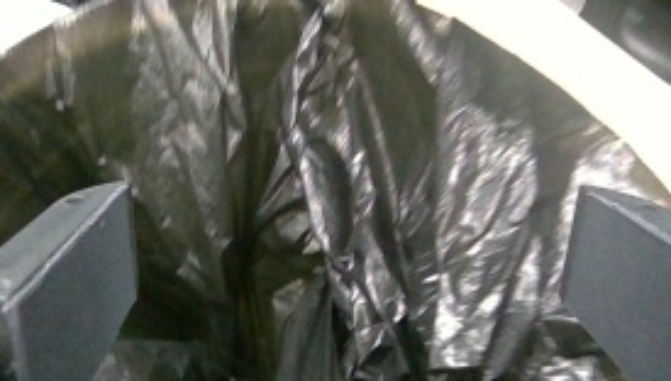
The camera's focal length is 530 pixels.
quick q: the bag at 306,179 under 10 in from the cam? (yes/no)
Yes.

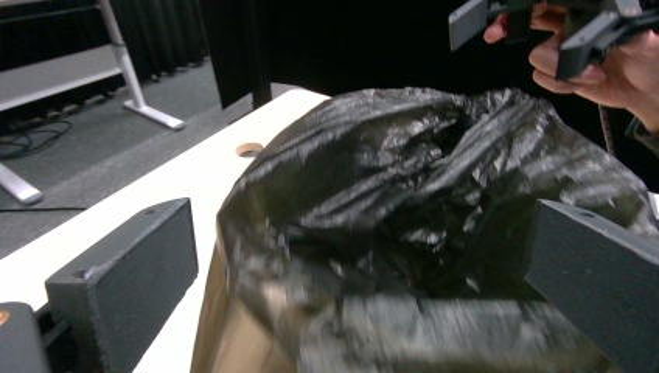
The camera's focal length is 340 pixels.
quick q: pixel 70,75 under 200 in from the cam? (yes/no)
Yes.

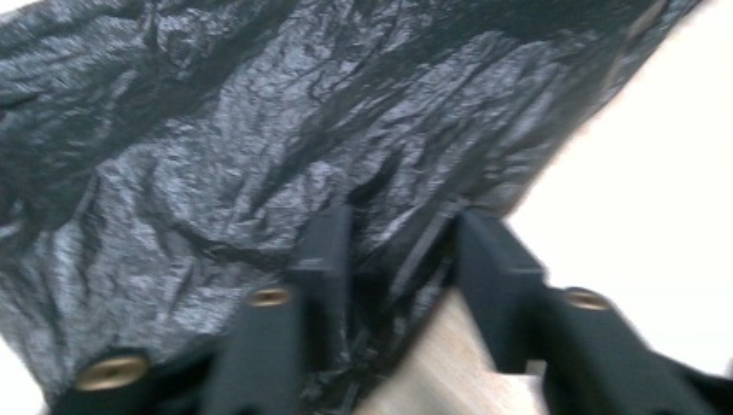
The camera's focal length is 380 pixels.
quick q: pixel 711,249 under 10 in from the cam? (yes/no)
Yes.

